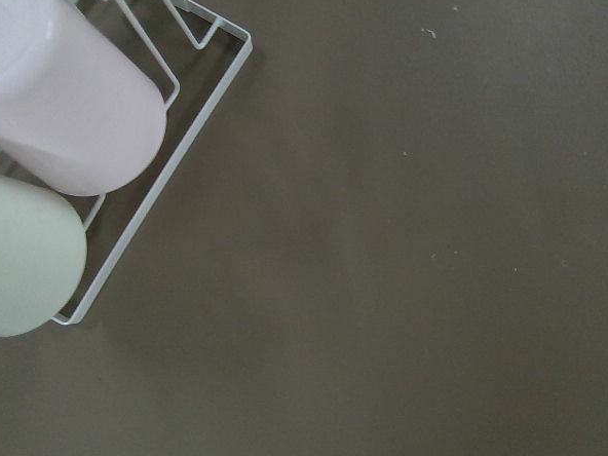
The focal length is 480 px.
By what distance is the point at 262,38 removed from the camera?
1.099 ft

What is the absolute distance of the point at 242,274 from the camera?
0.313m

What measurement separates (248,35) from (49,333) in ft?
0.772

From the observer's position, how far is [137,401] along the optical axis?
0.986 ft

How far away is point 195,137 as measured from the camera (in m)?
0.324

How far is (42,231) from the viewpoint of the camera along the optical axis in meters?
0.207

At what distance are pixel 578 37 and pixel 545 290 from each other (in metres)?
0.181

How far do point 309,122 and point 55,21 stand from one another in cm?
18.1

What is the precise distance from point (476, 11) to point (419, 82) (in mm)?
68

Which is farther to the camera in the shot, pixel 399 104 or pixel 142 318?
pixel 399 104

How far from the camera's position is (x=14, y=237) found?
0.191 metres

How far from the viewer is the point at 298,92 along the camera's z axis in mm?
330

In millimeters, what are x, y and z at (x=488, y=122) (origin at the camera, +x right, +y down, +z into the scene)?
(127, -72, 331)

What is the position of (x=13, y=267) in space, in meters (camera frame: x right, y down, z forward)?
(-0.118, 0.016, 0.192)

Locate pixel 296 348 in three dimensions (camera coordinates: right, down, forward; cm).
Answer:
(-0.5, 7.8, 30.8)

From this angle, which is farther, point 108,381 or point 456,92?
point 456,92

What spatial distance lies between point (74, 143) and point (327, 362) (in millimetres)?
197

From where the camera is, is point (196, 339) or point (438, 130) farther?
point (438, 130)

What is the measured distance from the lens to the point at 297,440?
0.300 metres

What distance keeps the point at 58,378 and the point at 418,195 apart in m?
0.263

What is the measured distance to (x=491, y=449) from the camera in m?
0.303
